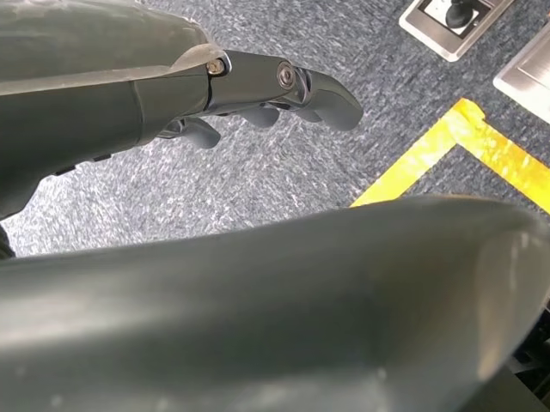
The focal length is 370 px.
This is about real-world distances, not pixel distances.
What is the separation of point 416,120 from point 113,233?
607 mm

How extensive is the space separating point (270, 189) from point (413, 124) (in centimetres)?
21.6

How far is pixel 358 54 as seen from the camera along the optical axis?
0.481 meters

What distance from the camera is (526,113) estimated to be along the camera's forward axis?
394mm

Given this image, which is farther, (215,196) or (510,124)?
(215,196)

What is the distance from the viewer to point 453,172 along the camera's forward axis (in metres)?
0.433

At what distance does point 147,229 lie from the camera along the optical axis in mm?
702

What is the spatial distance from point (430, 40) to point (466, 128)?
0.110 m

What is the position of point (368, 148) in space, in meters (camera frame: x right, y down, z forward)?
(0.119, -0.074, 0.483)

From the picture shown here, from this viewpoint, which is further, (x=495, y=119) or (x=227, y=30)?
(x=227, y=30)

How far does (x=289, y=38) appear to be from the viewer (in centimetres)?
53.0

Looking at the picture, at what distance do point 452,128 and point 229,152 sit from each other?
0.321 meters

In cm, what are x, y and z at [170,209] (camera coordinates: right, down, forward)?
(-19.0, 0.7, 66.8)

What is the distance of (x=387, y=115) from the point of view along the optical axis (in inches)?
18.40

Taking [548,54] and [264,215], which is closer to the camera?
[548,54]

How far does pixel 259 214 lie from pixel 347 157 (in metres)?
0.159

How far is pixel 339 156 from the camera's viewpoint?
1.653ft

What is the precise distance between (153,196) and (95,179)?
0.183 m

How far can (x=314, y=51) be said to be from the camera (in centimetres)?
51.1

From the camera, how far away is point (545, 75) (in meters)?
0.383

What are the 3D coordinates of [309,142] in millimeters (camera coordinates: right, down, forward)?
(48, -89, 524)
